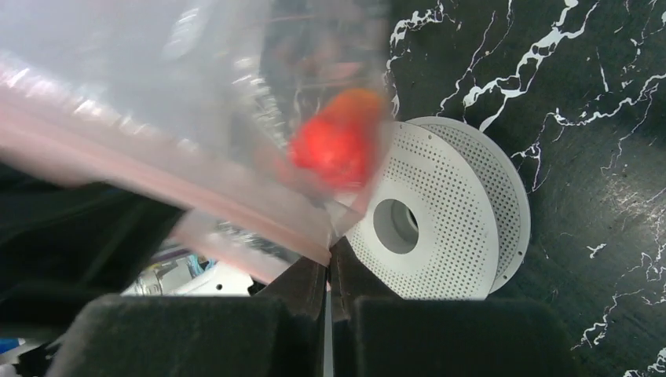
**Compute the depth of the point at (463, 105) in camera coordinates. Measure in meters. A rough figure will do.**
I'd estimate 0.32 m.

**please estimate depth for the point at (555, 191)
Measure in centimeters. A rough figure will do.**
27 cm from the camera.

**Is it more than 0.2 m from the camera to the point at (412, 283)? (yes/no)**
yes

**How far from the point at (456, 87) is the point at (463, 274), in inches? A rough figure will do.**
7 in

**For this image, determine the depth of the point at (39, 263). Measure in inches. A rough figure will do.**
6 in.

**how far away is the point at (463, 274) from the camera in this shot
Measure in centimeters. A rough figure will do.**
Close to 28 cm.

